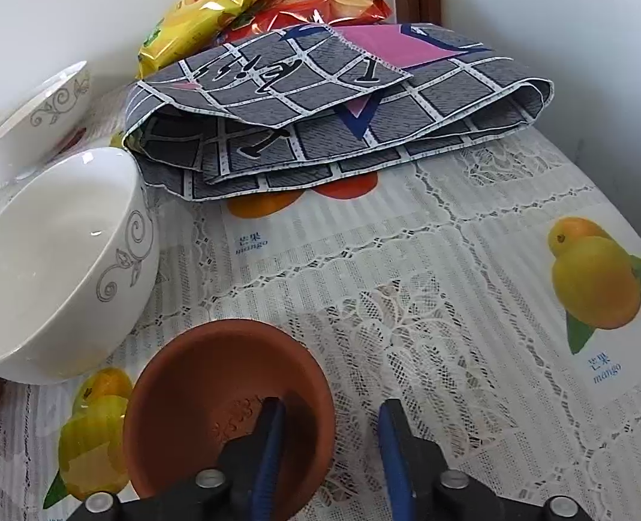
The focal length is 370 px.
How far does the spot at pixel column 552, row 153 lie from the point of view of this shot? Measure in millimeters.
202 millimeters.
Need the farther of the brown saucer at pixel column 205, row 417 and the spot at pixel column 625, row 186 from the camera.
The spot at pixel column 625, row 186.
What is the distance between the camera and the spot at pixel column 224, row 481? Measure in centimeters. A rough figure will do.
7 centimeters.
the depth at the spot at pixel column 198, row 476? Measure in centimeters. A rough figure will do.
7 centimeters.
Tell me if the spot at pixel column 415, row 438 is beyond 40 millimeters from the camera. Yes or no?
Yes.
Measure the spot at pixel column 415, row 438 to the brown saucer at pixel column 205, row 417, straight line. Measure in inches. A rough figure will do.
3 inches.
